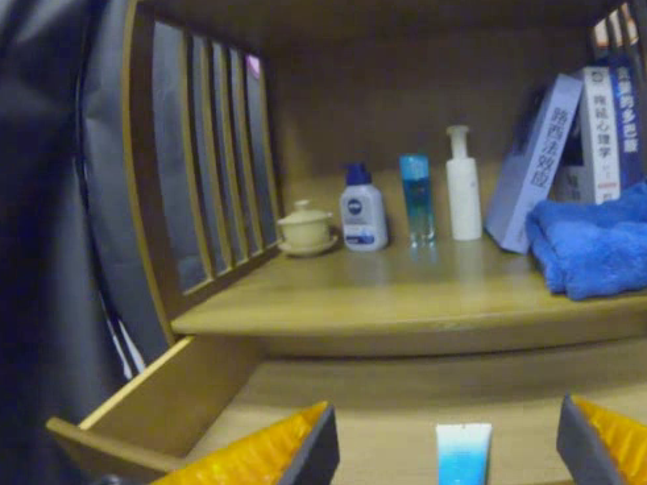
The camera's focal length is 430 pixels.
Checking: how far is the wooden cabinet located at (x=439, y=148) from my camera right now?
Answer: 63.7 cm
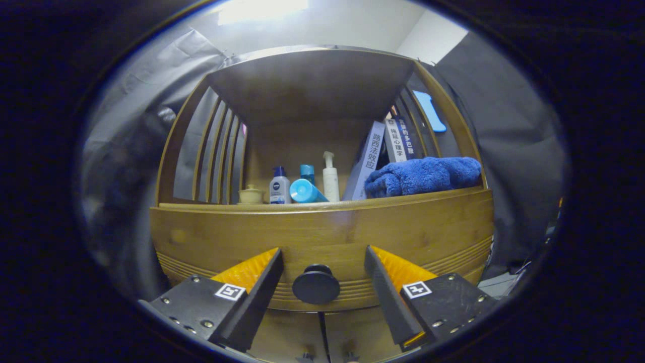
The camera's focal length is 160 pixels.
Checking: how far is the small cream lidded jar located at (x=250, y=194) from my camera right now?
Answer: 42.2 cm
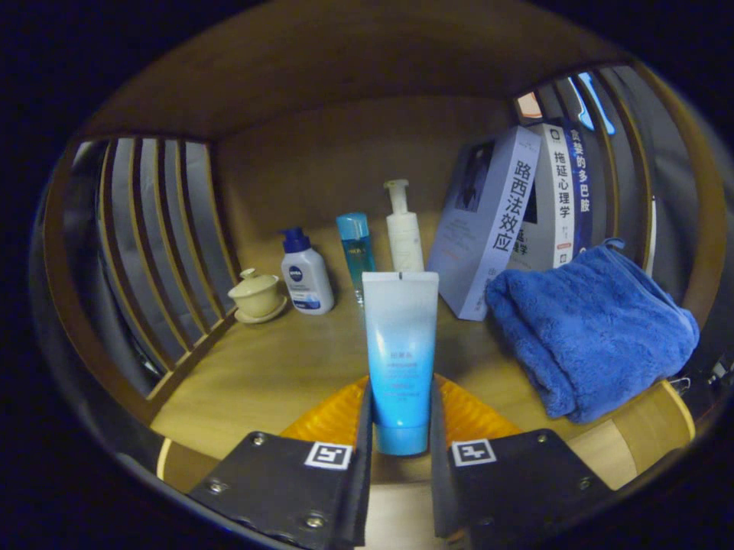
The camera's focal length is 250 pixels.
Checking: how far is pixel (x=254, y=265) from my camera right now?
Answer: 40.4 cm
